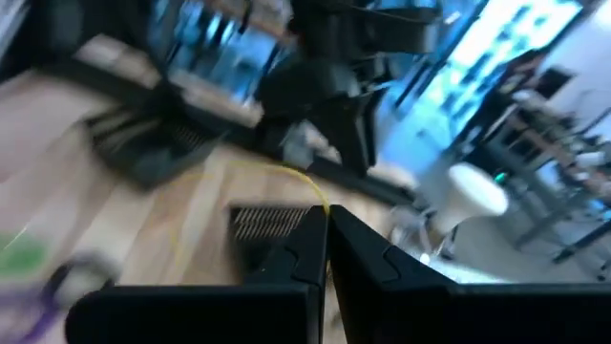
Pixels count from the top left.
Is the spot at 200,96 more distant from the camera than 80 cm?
Nope.

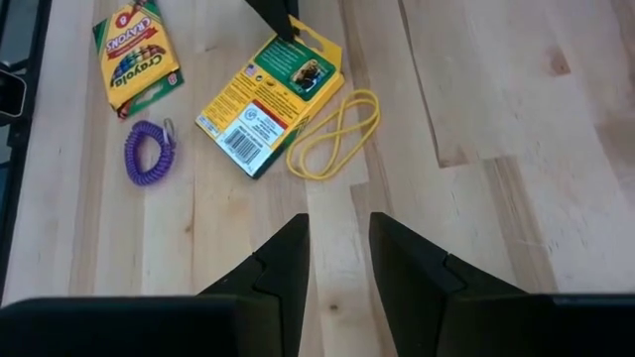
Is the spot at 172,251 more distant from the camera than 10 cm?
Yep.

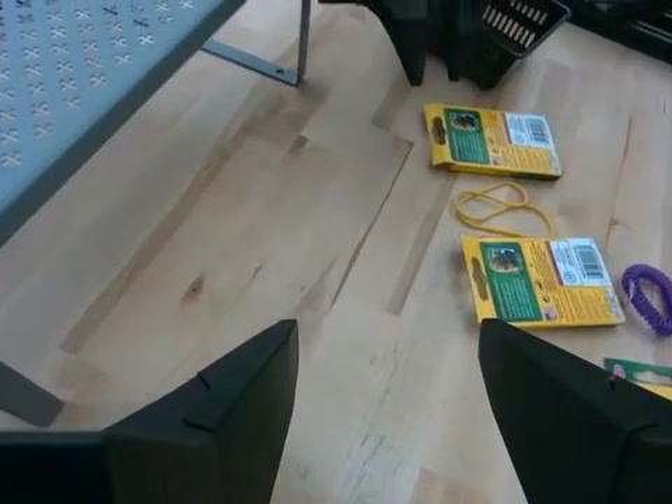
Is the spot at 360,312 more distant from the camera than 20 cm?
Yep.

